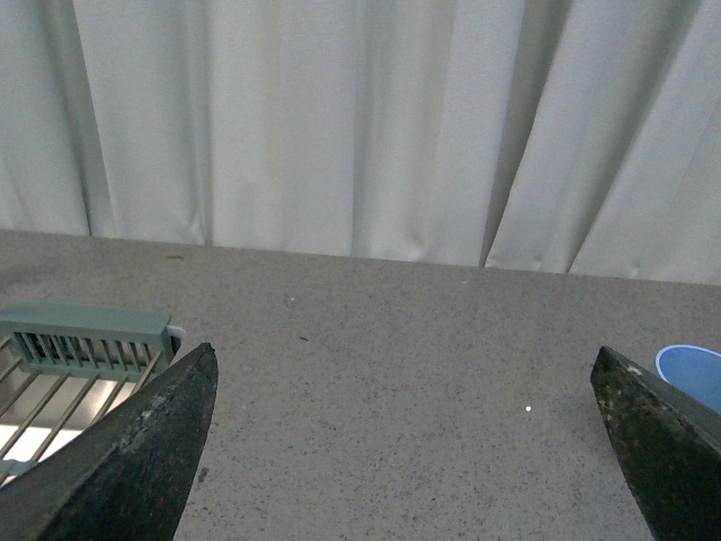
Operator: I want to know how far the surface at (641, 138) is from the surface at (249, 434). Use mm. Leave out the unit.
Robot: 546
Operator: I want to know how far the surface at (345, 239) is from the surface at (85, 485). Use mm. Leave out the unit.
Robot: 593
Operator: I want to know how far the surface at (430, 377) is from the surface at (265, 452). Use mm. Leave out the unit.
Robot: 183
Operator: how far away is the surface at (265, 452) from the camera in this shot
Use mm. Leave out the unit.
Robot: 384
